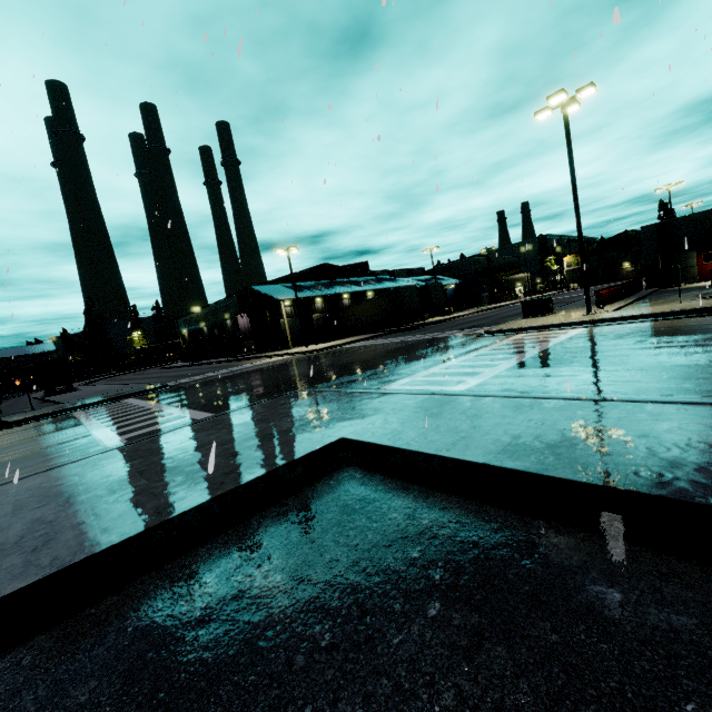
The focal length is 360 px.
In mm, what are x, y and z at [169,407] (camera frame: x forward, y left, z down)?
(14516, 7598, 2109)

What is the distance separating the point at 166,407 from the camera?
48.2 feet

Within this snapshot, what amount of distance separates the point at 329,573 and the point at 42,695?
224 centimetres

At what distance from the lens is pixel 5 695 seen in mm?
2693

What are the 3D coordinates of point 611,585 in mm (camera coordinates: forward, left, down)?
(2662, -1909, 1718)

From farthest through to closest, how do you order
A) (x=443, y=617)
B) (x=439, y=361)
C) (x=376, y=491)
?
(x=439, y=361)
(x=376, y=491)
(x=443, y=617)

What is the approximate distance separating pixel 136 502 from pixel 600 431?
19.5ft

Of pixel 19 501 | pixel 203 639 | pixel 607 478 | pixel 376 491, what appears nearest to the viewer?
pixel 203 639

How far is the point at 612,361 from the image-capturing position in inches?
338

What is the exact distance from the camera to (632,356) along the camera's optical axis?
8641mm

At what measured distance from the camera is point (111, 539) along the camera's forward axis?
3844 millimetres

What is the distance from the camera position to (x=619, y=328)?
1319 centimetres

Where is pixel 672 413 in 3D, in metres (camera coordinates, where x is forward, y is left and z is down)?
(4.36, -3.88, 0.70)

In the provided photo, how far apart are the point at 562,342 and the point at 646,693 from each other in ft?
40.4

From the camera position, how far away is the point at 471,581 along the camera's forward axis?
2.95m

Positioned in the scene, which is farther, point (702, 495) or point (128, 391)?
point (128, 391)

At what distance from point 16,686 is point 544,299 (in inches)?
925

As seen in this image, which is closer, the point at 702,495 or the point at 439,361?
the point at 702,495

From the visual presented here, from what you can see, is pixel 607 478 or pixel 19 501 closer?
pixel 607 478

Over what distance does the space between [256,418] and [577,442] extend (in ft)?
21.3

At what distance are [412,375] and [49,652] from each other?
9.83 meters

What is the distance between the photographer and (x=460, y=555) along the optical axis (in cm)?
327

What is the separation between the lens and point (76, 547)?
12.5ft
